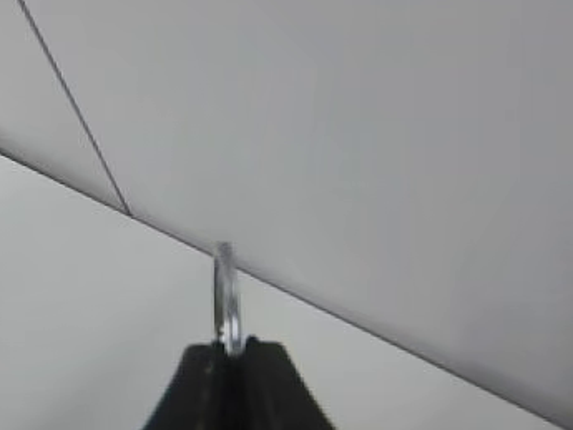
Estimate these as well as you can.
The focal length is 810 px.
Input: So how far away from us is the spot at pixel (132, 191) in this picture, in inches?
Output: 18.3
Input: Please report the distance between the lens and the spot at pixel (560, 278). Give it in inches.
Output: 10.8
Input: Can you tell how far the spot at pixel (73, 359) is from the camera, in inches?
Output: 16.5
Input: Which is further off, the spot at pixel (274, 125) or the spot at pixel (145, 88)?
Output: spot at pixel (145, 88)
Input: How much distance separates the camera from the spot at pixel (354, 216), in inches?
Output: 12.9
